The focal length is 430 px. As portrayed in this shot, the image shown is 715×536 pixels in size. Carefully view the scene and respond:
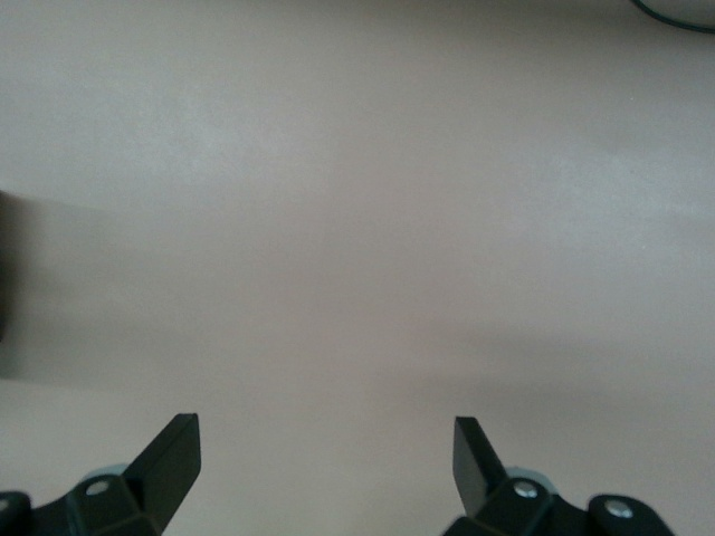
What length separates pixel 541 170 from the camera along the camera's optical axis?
56.4 centimetres

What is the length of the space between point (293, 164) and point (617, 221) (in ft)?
1.430

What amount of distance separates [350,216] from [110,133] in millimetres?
332

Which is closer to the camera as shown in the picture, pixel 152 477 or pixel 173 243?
pixel 152 477

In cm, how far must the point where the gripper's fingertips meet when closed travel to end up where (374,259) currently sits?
42.2

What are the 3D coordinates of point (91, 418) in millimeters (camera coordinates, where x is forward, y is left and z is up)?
(606, 381, -210)

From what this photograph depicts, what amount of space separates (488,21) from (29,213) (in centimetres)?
65.2

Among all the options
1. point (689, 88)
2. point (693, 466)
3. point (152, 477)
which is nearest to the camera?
point (152, 477)

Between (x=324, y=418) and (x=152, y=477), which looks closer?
(x=152, y=477)

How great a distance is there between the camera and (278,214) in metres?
0.572

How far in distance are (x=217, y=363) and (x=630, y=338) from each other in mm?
570

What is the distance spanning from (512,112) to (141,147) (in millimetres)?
485

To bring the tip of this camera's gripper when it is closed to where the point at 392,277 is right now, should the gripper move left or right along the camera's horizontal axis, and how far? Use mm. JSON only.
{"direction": "right", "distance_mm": 54}

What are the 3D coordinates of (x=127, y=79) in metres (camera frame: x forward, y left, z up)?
(0.553, 0.300, 0.246)

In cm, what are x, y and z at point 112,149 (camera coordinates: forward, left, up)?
(56.3, 32.6, 15.9)

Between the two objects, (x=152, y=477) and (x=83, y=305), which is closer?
(x=152, y=477)

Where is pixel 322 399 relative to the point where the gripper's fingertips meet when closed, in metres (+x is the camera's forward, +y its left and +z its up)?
(0.437, 0.042, -0.120)

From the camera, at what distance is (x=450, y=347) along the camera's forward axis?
592mm

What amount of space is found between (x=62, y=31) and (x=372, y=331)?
556 millimetres

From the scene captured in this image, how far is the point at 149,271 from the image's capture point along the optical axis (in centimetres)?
58.2

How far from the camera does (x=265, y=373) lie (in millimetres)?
597

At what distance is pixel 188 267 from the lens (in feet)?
1.906

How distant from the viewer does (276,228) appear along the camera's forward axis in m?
0.574

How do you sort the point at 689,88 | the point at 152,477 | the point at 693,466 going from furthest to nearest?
the point at 693,466 → the point at 689,88 → the point at 152,477

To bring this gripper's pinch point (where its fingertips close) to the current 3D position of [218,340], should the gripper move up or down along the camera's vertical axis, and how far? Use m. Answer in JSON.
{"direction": "down", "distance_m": 0.037}

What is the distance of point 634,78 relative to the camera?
1.803ft

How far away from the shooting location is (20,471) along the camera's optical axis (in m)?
0.616
